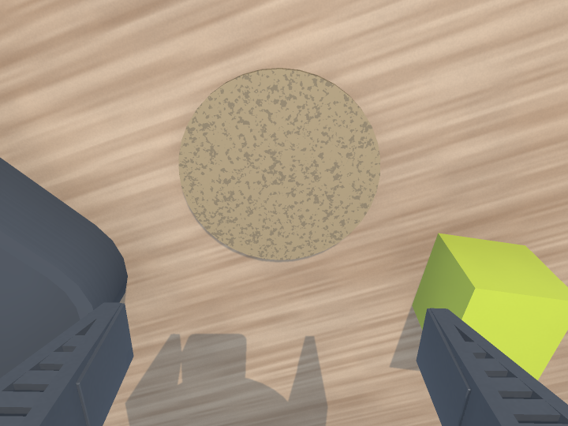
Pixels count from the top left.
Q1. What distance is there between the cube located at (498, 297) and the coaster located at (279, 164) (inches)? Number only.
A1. 4

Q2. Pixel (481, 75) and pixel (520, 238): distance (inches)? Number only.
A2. 3

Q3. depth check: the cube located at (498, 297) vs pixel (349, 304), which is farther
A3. pixel (349, 304)

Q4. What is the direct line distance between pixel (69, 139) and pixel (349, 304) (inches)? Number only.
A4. 6

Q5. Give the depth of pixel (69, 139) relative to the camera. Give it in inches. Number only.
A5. 7

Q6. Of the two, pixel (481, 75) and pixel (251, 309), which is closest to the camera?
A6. pixel (481, 75)

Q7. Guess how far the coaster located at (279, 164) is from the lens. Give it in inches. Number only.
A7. 7

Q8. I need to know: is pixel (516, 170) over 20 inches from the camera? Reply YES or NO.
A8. NO

